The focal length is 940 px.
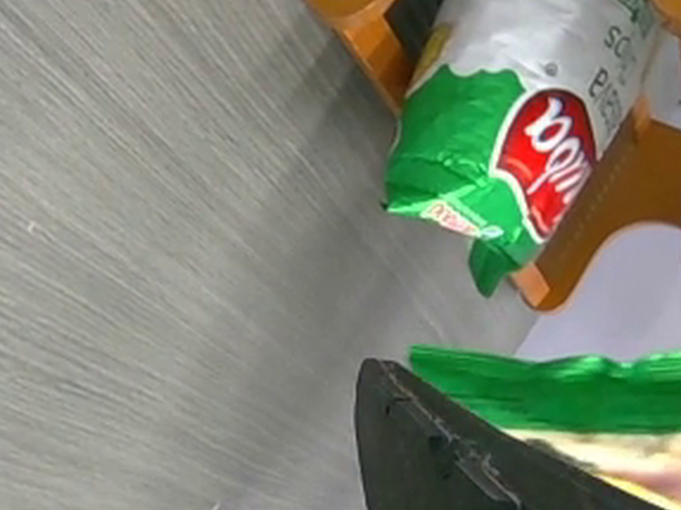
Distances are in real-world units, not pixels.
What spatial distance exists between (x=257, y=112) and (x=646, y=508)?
35.8cm

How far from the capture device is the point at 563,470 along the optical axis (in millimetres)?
101

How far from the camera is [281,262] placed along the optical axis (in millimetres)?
506

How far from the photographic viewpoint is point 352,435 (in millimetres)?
692

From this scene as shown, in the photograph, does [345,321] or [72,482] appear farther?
[345,321]

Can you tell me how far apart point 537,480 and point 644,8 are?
0.38 metres

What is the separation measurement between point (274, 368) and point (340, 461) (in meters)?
0.17

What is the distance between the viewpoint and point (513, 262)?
0.50 meters

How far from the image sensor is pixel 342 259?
56.1cm

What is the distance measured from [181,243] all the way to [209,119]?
0.197ft

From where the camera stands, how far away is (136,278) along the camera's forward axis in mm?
413

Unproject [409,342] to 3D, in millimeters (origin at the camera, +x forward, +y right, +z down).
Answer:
(701, 48, 64)

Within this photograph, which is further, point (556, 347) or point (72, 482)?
point (556, 347)

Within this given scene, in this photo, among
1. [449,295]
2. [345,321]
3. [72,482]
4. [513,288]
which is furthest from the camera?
[513,288]

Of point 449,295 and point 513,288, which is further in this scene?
point 513,288

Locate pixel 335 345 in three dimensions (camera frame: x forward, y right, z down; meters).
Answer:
(0.604, -0.005, 0.058)

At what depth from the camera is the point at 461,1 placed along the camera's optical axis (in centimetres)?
43.6

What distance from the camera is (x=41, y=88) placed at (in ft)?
1.06

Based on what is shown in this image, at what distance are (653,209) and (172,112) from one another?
534 millimetres

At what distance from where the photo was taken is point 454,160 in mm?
413

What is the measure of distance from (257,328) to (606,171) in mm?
416

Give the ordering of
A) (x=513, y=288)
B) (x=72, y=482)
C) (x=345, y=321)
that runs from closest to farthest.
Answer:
(x=72, y=482)
(x=345, y=321)
(x=513, y=288)

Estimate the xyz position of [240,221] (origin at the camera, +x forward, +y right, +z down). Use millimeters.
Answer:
(460, -50, -16)
